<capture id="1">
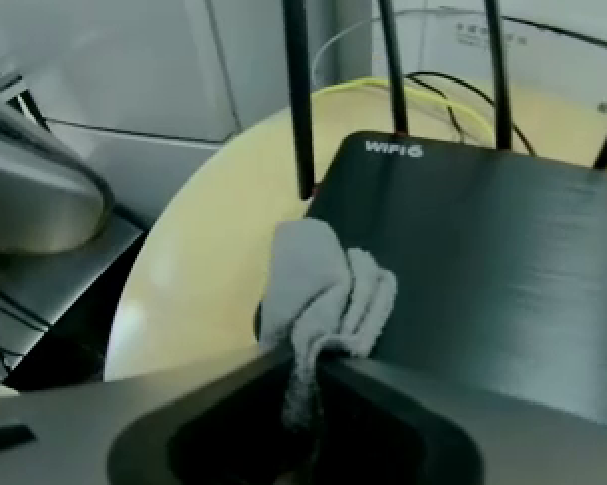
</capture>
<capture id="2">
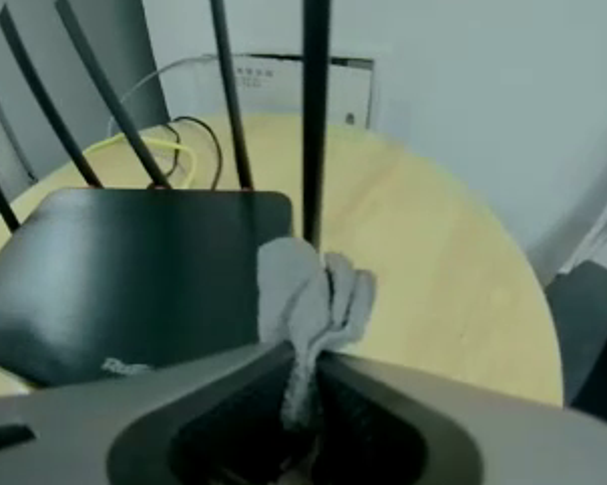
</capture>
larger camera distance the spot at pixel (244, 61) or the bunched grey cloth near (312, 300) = spot at pixel (244, 61)
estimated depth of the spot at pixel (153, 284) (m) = 0.19
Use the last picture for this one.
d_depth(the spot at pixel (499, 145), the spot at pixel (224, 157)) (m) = 0.08
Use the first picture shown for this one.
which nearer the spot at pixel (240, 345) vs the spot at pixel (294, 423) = spot at pixel (294, 423)
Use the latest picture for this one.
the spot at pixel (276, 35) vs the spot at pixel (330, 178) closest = spot at pixel (330, 178)
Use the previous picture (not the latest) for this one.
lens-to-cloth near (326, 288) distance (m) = 0.13
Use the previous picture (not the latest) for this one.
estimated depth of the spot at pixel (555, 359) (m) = 0.11
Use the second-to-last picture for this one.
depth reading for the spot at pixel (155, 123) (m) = 0.38
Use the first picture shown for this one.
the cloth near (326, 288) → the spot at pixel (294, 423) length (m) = 0.05
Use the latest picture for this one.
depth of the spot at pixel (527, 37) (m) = 0.31
